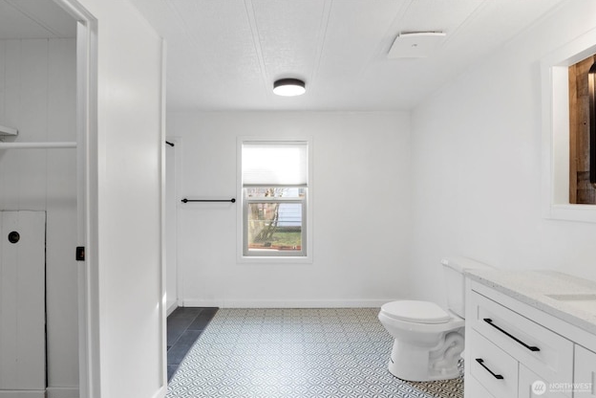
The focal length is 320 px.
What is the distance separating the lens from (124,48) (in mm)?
1576

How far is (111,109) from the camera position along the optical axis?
1465 millimetres

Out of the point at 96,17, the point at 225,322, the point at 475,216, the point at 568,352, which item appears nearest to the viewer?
the point at 568,352

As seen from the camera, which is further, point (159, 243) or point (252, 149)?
point (252, 149)

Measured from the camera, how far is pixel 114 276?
1478 millimetres

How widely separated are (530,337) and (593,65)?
1.35 metres

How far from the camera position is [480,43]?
207 centimetres

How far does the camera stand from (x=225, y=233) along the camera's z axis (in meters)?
3.77

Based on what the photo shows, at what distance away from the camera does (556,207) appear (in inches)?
65.6

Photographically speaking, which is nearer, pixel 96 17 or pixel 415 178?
pixel 96 17

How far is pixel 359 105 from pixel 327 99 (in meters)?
0.45

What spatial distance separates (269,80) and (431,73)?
1302 mm

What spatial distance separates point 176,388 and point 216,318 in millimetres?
1269

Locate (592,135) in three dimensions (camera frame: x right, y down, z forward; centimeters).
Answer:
(144, -31, 159)

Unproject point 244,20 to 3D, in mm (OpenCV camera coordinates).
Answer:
(-290, -972, 1773)

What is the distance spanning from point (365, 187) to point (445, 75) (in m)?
1.50

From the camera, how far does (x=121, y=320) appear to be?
154 cm

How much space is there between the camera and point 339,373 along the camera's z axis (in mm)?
2355

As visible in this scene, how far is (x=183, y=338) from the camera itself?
2.94 metres

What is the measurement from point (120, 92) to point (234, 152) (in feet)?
7.29

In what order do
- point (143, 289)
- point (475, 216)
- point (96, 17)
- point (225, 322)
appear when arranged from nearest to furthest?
1. point (96, 17)
2. point (143, 289)
3. point (475, 216)
4. point (225, 322)

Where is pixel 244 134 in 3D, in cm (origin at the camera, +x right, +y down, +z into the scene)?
(-62, -75, 377)

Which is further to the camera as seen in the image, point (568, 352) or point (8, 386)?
point (8, 386)
